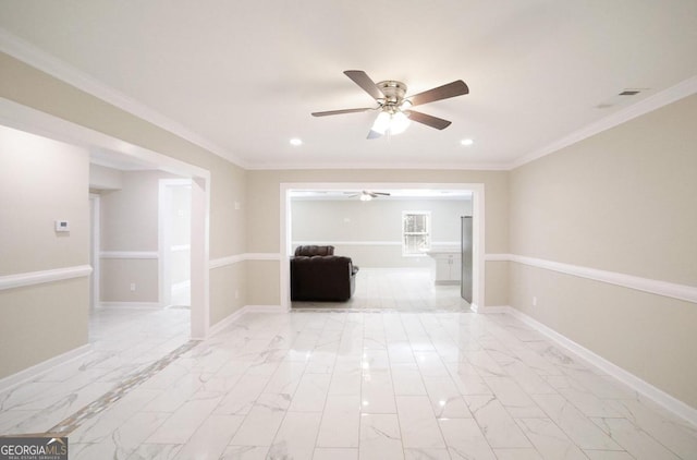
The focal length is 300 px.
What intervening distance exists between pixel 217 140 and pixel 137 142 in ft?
3.58

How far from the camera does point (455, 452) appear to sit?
6.08ft

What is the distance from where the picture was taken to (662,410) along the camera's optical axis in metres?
2.29

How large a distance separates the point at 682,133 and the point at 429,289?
201 inches

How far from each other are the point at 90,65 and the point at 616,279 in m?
4.62

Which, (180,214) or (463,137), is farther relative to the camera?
(180,214)

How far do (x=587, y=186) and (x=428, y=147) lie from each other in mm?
1812

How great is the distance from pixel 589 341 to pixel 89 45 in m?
4.87

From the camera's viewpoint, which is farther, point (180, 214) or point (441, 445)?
point (180, 214)

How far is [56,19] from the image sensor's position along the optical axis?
1530 millimetres

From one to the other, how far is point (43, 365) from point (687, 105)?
19.4ft

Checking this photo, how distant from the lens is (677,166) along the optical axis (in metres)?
2.27

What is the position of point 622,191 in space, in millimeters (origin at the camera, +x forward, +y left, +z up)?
(2756, -2551, 360)

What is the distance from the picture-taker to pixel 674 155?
2287 mm

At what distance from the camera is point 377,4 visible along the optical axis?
4.70 ft

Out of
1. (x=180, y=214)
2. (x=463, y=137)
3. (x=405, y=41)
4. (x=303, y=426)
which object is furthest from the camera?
(x=180, y=214)

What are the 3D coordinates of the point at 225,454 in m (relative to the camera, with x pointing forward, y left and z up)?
(1.85, 0.76, -1.40)

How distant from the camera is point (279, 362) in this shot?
3.12 metres

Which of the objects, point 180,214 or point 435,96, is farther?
point 180,214

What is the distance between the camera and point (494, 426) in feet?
6.91

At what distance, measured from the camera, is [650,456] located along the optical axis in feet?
6.01

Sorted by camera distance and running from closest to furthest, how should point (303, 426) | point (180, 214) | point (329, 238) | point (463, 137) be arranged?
point (303, 426)
point (463, 137)
point (180, 214)
point (329, 238)

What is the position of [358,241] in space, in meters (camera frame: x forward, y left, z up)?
(9.88, -0.35, -0.38)
